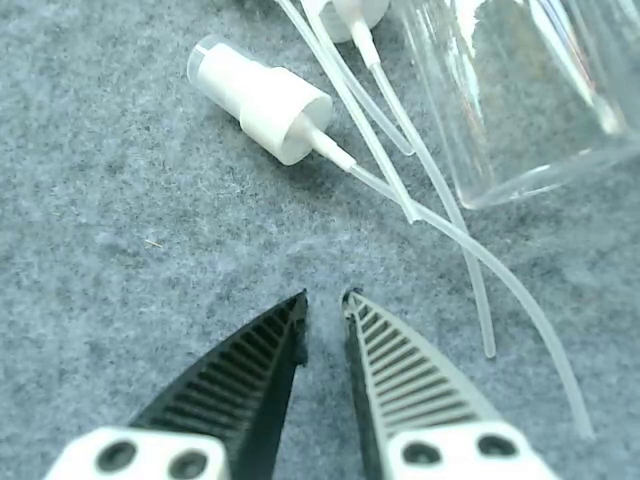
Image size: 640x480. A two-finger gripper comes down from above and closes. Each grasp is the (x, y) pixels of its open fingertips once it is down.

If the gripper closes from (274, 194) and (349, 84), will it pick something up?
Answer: Yes

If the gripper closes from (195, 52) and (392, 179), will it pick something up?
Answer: Yes

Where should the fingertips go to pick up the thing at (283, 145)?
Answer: [[164, 70], [406, 191]]

